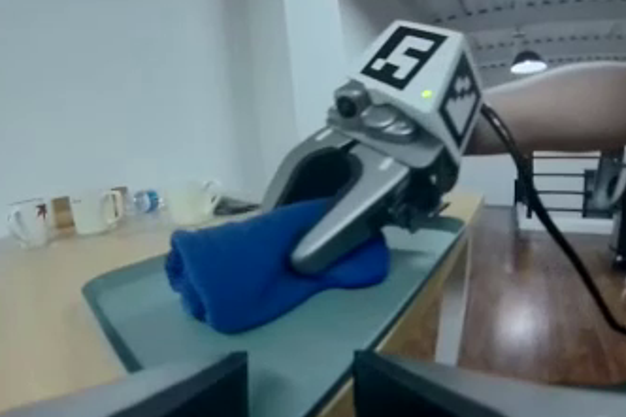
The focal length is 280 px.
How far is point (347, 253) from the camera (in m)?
0.197
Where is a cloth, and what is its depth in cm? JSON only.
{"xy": [232, 278], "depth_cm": 15.4}
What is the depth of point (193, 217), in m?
0.513
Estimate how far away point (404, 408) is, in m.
0.060
